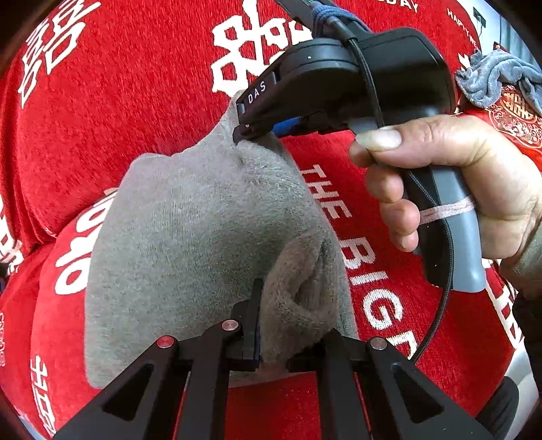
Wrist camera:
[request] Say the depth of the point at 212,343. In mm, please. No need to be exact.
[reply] approx. 67 mm
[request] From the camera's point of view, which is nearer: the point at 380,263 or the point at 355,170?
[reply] the point at 380,263
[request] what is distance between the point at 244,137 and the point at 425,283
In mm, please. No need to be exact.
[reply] approx. 209 mm
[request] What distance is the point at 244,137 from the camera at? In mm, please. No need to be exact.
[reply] approx. 173 mm
